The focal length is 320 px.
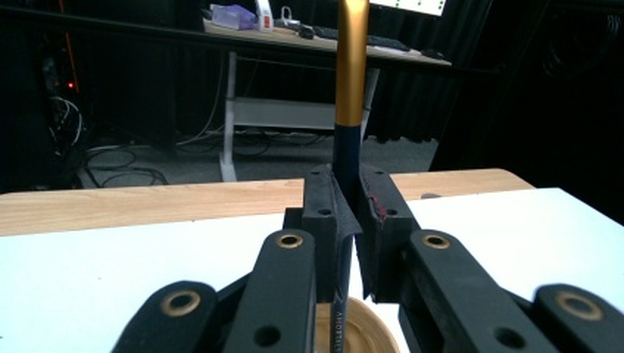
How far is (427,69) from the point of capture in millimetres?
1188

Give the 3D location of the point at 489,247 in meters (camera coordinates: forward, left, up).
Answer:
(0.374, -0.208, -0.083)

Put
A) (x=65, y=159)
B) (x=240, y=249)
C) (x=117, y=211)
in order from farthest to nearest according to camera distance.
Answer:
1. (x=65, y=159)
2. (x=117, y=211)
3. (x=240, y=249)

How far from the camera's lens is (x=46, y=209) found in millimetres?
326

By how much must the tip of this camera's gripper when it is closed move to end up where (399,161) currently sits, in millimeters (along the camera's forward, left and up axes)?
(2135, -603, 120)

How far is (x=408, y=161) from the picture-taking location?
7.457ft

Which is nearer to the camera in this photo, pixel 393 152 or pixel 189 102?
pixel 189 102

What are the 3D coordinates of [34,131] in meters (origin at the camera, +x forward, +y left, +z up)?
(1.092, 0.957, 0.156)

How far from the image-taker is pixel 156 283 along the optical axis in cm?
25.9

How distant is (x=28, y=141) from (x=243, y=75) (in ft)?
2.83

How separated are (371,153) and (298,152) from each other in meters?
0.56

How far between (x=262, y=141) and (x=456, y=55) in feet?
5.03

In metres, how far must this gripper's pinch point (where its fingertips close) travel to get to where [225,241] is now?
0.22

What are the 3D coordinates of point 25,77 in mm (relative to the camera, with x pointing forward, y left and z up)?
(1020, 922, 321)

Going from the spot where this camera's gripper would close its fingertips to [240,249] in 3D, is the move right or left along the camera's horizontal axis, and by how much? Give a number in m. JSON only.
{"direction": "left", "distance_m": 0.078}

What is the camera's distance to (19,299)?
22.9 cm

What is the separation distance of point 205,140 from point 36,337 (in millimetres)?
1763

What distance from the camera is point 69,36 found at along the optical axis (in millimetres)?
1397

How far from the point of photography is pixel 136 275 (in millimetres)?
261

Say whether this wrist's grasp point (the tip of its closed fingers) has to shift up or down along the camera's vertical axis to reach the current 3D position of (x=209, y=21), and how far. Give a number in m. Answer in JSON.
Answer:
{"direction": "up", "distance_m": 0.542}

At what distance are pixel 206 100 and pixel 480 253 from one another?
1.55 m

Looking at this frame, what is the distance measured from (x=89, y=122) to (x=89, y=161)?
187 mm

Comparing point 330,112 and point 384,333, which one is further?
point 330,112

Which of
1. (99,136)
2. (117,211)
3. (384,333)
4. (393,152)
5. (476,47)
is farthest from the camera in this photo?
(393,152)

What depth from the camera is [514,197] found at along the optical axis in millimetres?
493

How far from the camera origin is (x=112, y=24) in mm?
808

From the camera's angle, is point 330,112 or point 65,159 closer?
point 65,159
